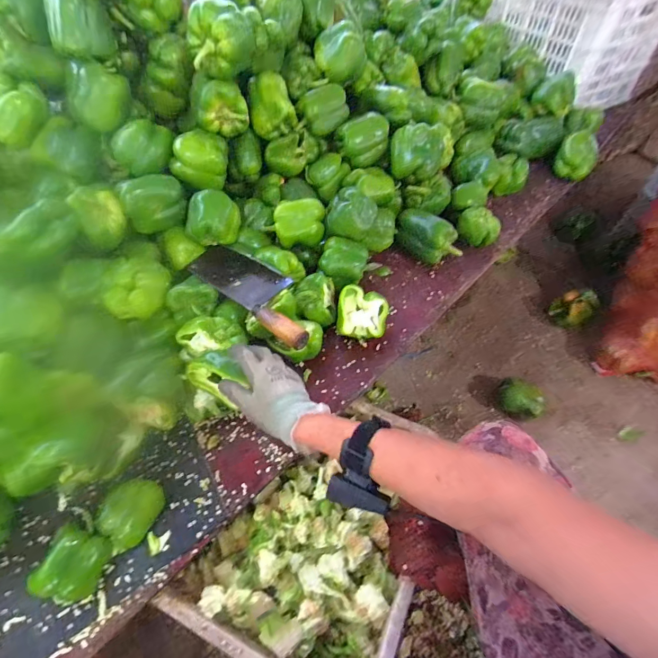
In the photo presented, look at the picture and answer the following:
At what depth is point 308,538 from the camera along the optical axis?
0.516 meters

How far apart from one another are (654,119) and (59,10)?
2057mm

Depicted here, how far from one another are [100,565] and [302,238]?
0.566 metres

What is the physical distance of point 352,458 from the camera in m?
0.390

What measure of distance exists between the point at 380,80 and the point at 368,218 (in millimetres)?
358

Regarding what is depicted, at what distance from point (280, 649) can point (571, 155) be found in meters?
1.189

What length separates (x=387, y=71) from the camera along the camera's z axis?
0.803m

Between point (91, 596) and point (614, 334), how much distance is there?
1154 millimetres

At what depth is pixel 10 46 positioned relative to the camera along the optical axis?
0.557 m

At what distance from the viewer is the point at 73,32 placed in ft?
1.852

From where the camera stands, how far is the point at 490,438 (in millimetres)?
393

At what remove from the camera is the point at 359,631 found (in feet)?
1.626

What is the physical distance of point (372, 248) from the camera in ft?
2.490

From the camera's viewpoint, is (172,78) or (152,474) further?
(172,78)

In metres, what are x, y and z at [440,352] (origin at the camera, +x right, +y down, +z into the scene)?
(0.306, 0.063, 1.001)

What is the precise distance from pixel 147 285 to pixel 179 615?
0.447m

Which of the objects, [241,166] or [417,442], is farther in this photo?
[241,166]

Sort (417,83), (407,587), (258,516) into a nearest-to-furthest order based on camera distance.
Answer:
1. (407,587)
2. (258,516)
3. (417,83)

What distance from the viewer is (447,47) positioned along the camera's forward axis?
83.3 centimetres

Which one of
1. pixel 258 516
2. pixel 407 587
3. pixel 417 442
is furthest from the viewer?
pixel 258 516

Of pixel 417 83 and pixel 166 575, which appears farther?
pixel 417 83

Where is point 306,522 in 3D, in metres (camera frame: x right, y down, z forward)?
(-0.032, 0.276, 0.522)

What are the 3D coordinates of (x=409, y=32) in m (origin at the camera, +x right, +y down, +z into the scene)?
(0.182, -0.669, 0.824)
